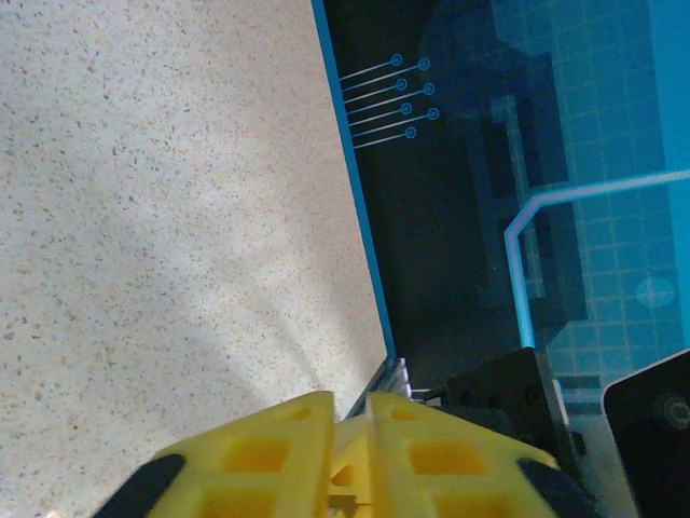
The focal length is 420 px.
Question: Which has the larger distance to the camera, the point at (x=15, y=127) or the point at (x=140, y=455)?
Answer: the point at (x=140, y=455)

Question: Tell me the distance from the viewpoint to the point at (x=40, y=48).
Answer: 23.9 cm

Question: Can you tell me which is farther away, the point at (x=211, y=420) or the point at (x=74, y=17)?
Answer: the point at (x=211, y=420)

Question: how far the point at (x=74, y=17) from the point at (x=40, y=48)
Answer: 3.8 cm

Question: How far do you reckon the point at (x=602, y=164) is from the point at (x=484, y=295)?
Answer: 24.3 cm

